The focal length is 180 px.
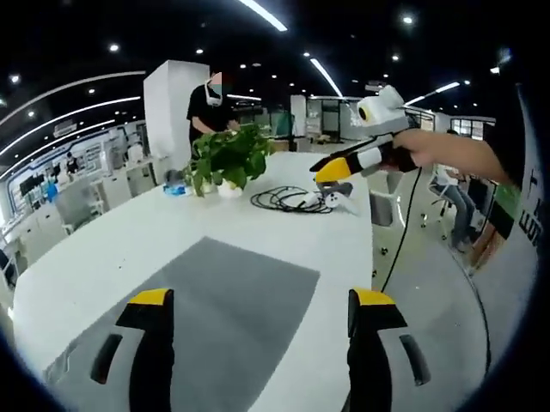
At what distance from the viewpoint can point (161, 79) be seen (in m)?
2.33

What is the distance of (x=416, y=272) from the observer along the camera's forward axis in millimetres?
1207

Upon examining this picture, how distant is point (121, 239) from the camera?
1.614 feet

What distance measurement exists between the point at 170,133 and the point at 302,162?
256.1 cm

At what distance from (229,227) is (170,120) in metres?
3.01

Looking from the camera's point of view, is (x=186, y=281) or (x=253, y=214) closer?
(x=186, y=281)

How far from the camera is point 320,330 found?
24.6 cm

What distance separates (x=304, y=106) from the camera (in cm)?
547.5

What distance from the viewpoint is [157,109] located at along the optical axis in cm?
263.1

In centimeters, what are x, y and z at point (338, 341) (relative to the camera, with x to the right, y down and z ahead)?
(11.1, 21.2, 22.0)

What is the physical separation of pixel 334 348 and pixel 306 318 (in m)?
0.08

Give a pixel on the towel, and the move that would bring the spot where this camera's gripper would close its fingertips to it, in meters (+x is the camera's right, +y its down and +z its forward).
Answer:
(206, 318), offset (-0.110, 0.146, 0.148)

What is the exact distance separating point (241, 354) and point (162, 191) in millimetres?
957

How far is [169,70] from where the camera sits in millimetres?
2203

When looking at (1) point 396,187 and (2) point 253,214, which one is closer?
(2) point 253,214

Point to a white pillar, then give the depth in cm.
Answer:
(168, 103), 244.4 cm

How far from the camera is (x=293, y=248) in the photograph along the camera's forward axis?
1.480 feet

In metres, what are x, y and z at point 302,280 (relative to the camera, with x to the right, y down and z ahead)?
(0.070, 0.147, 0.354)

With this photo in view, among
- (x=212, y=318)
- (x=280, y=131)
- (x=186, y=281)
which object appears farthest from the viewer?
(x=280, y=131)
